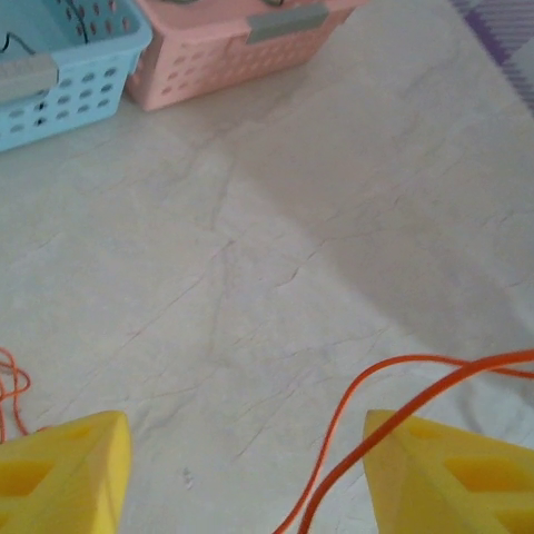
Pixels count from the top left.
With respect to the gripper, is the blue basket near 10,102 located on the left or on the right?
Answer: left
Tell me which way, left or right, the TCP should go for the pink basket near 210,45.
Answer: left
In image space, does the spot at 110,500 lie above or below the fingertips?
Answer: below
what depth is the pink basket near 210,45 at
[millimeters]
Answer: 286
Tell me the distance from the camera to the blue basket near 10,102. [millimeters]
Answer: 233
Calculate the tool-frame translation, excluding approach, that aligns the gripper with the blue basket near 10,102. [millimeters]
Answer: left by 125 / up by 50
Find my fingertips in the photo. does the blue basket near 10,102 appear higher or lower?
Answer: higher
